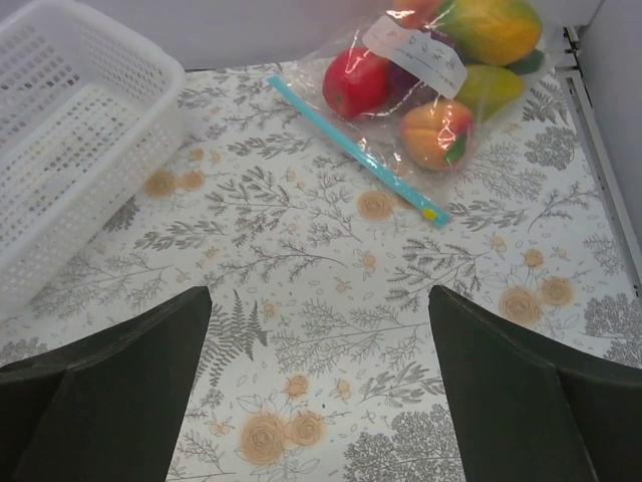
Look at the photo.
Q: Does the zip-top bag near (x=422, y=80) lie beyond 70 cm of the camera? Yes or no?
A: No
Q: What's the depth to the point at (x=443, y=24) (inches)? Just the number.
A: 16
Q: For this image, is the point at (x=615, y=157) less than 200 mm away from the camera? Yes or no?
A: No
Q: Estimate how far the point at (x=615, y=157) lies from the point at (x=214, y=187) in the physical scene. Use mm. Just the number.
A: 476
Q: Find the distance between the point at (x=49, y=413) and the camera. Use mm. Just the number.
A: 63
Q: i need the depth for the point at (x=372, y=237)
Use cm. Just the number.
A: 43
